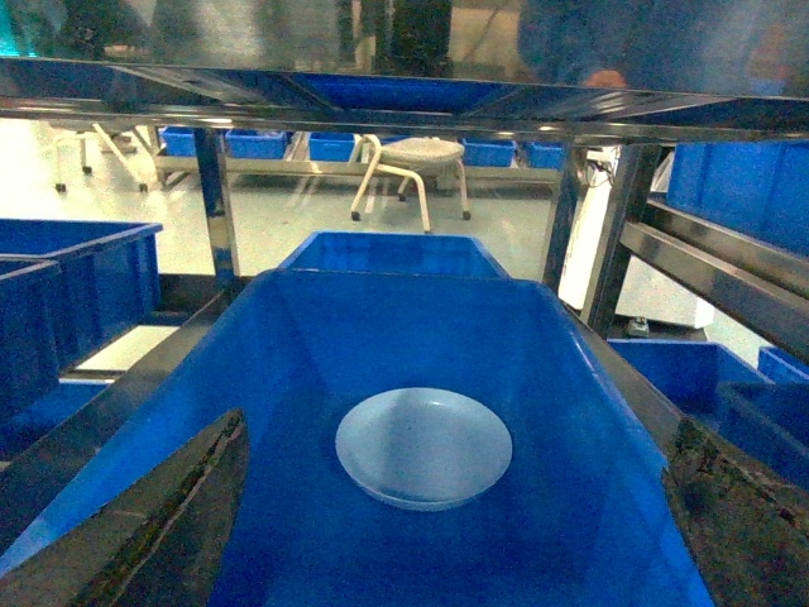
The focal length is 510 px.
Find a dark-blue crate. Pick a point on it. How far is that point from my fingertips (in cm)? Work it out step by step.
Where the fingertips would meet: pixel (457, 429), depth ≈ 10.1 cm
Dark-blue crate: pixel (29, 366), depth ≈ 63.1 cm
Forward = object depth - fingertip depth = 63.1 - 10.1 = 53.0 cm
Right of the fingertips ≈ -48.6 cm
Down from the fingertips ≈ 4.1 cm
Total distance = √(forward² + right² + down²) = √(53.0² + (-48.6)² + 4.1²) = 72.0 cm
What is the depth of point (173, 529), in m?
0.073
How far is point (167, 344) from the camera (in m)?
0.736
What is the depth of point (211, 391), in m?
0.416
